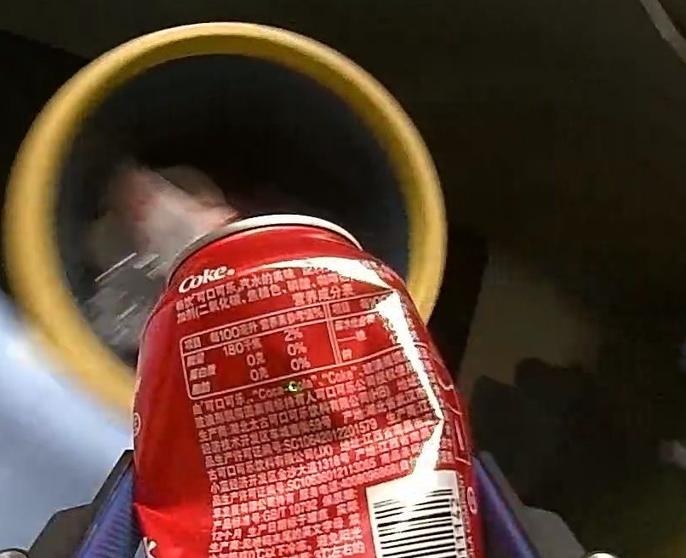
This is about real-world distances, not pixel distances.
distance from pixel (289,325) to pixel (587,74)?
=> It's about 22.5 inches.
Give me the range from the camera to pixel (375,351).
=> It's roughly 3.7 inches from the lens.
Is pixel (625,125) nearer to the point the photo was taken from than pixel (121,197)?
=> no
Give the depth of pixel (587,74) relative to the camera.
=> Roughly 20.5 inches from the viewpoint.
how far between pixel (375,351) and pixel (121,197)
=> Best guess: 10.5 inches.
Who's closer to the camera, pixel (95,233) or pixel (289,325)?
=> Should be pixel (289,325).
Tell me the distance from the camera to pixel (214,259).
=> About 4.1 inches from the camera.
